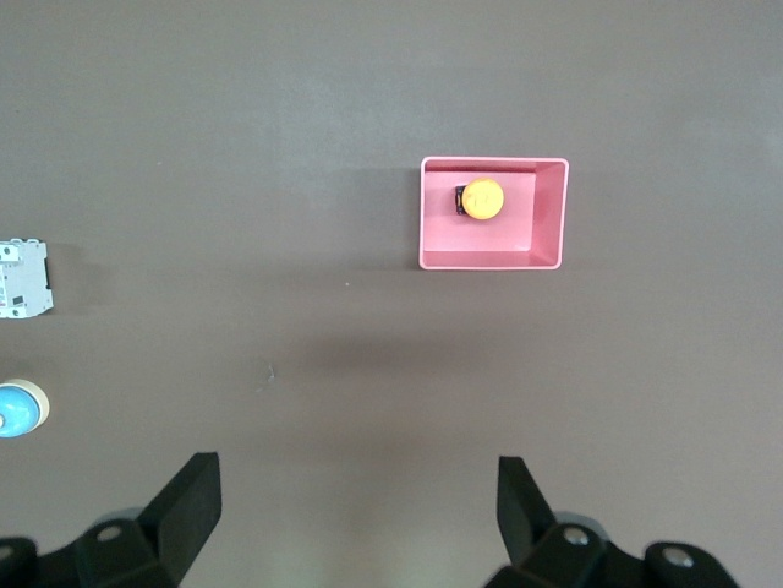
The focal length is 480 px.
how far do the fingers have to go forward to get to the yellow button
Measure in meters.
0.295 metres
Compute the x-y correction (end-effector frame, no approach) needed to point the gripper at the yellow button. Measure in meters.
right by 0.096 metres, then up by 0.120 metres
